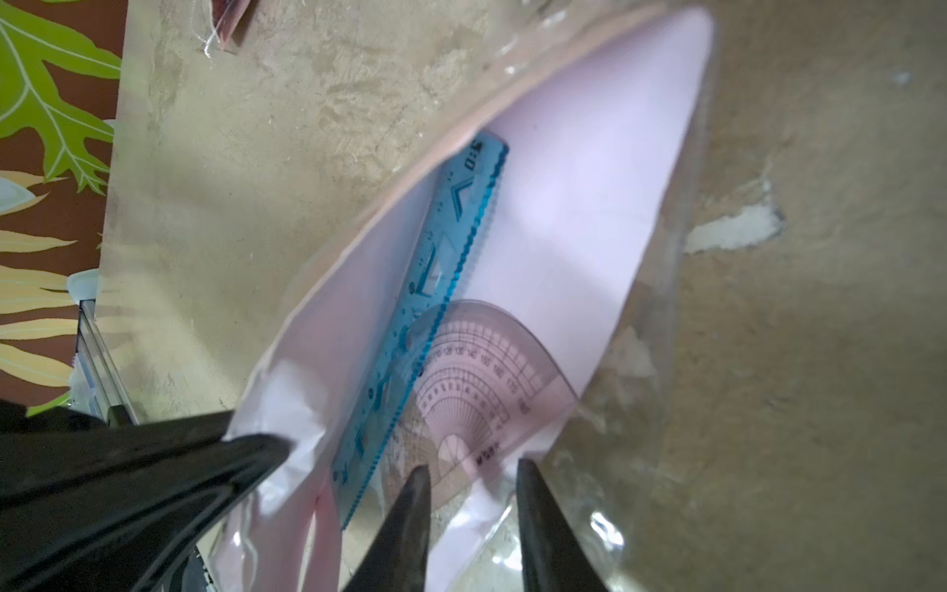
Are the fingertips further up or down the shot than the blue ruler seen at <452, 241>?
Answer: down
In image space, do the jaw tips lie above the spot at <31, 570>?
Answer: yes
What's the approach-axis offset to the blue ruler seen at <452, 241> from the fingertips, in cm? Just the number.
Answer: 5.0
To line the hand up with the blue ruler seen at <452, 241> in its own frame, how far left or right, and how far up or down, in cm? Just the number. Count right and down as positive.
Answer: (-0.8, -5.1)
